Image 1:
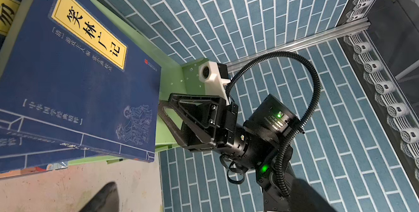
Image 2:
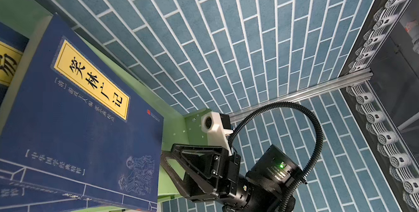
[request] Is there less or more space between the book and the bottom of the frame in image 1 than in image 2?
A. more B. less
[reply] A.
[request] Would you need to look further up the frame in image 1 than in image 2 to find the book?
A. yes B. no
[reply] A.
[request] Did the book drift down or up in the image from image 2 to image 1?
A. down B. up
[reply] B.
